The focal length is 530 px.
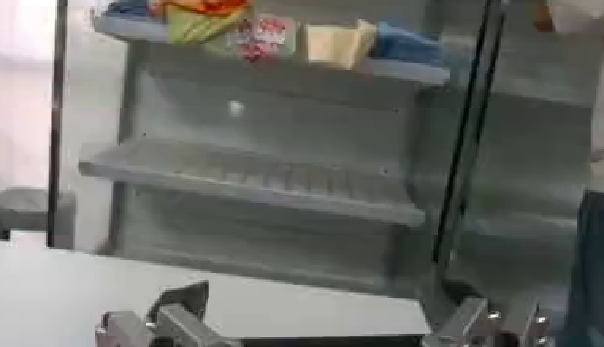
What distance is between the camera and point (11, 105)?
194.7 centimetres

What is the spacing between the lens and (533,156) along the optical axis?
4.189 feet

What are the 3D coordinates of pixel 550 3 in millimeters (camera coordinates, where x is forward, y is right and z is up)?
(1192, 567, 386)

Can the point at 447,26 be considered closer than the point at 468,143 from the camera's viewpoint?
No

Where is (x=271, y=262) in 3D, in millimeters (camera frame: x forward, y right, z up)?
(1740, -100, -294)

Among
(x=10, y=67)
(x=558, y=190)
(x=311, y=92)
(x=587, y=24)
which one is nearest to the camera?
(x=587, y=24)

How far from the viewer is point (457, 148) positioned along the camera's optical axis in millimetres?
1223

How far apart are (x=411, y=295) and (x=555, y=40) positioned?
73.7cm

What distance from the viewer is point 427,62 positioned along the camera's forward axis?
132.4cm

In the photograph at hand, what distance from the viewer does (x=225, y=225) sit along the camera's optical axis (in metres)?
1.72

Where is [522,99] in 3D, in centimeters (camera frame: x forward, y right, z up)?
(125.3, 52.7, 17.8)

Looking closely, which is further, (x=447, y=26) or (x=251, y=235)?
(x=251, y=235)

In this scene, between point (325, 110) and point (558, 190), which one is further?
point (325, 110)

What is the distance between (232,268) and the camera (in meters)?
1.71

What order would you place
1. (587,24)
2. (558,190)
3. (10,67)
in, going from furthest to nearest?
(10,67) → (558,190) → (587,24)

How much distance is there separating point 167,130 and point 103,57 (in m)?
0.33

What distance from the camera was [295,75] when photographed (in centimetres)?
164.2

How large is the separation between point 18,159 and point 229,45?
1175 mm

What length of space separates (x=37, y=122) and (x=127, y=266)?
5.104 ft

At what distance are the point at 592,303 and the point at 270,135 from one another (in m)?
1.01

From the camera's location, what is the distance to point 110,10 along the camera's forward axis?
1339 mm

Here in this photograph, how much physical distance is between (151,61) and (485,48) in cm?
101.1

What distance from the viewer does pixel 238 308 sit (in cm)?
57.9
